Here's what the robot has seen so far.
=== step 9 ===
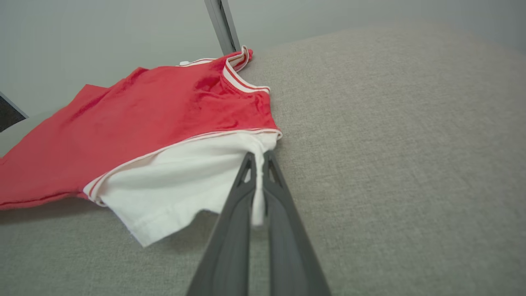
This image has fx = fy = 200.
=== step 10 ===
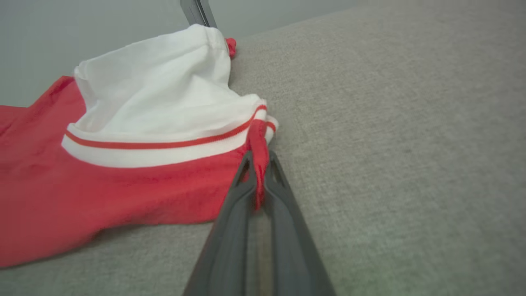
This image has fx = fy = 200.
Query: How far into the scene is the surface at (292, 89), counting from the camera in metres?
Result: Roughly 0.146 meters.
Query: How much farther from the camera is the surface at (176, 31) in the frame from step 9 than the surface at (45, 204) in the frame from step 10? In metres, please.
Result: 0.528 meters.
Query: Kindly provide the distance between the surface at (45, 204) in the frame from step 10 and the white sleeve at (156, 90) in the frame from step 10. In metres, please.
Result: Roughly 0.095 meters.
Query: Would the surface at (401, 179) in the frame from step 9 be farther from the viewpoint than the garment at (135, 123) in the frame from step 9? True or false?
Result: False.
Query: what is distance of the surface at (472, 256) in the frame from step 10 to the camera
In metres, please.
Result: Roughly 0.066 meters.
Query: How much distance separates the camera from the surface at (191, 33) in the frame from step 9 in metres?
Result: Roughly 0.645 meters.
